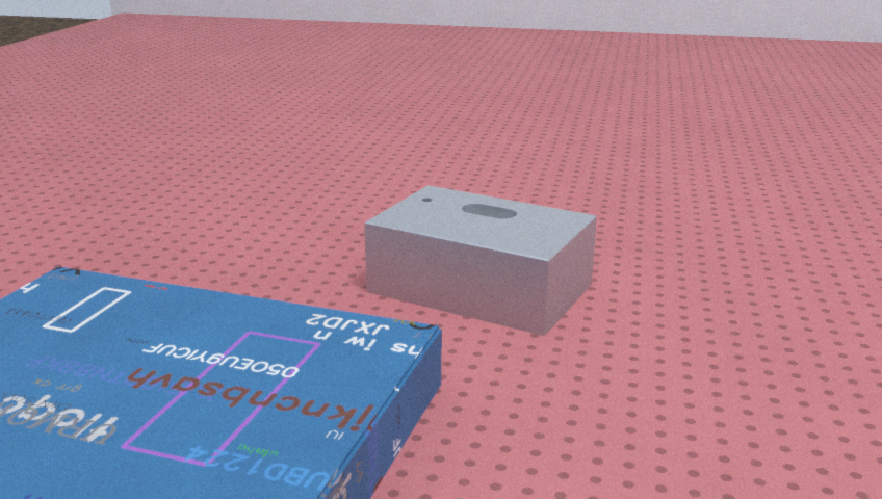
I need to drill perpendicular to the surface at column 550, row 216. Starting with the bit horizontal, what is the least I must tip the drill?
About 90°

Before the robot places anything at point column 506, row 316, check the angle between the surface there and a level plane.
About 90°

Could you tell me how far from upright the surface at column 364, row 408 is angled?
About 90°

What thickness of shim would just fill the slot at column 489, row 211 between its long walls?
About 1.1cm

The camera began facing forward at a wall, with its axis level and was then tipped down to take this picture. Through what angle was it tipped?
About 23°

